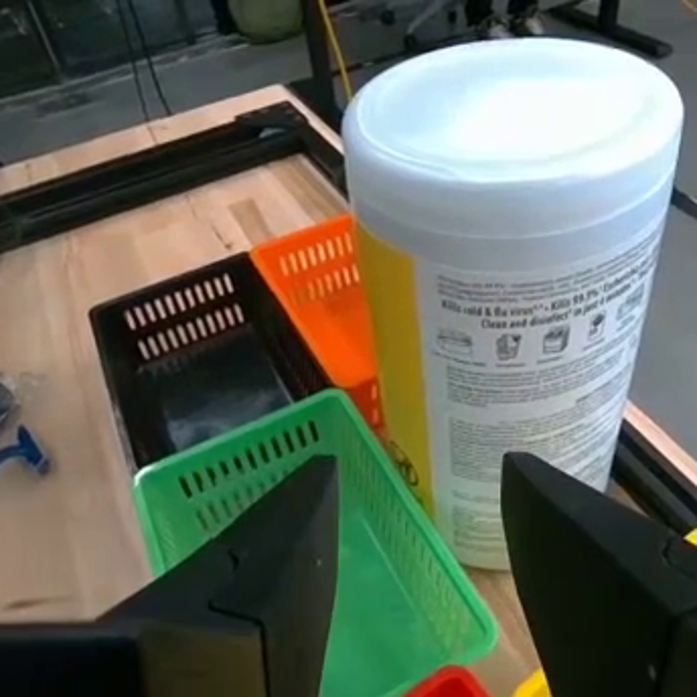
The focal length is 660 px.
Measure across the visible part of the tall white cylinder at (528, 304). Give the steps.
Actual size ≈ 10.3 cm
Endpoints: (361, 273), (644, 326)
Size in pixels = sqrt((644 - 361)^2 + (326 - 273)^2) = 288 px
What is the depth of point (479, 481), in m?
0.268
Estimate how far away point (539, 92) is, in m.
0.209
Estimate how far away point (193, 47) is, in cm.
346.5
